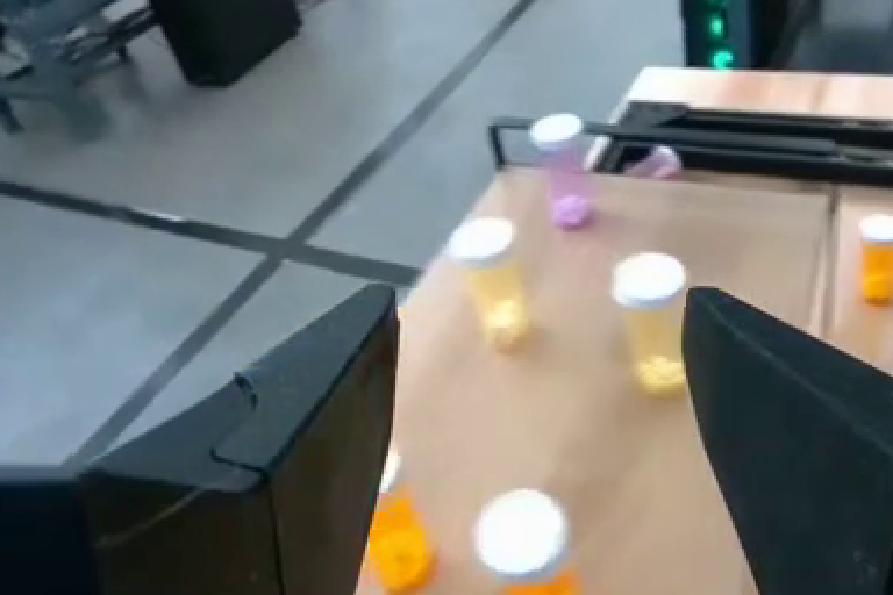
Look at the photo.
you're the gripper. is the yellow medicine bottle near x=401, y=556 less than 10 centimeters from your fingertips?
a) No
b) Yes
a
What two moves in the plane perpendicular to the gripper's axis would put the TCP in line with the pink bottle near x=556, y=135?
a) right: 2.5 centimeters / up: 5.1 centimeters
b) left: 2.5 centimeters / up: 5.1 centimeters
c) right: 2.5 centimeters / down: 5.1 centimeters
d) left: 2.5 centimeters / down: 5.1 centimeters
c
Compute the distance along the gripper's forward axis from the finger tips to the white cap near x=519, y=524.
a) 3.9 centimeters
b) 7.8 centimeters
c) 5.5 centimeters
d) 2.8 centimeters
b
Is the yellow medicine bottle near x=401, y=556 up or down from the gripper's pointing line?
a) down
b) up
a
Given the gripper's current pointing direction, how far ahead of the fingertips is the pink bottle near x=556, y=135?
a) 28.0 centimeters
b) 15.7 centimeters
a
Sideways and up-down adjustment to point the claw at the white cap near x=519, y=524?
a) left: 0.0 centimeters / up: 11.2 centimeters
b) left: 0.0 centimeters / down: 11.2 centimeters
b
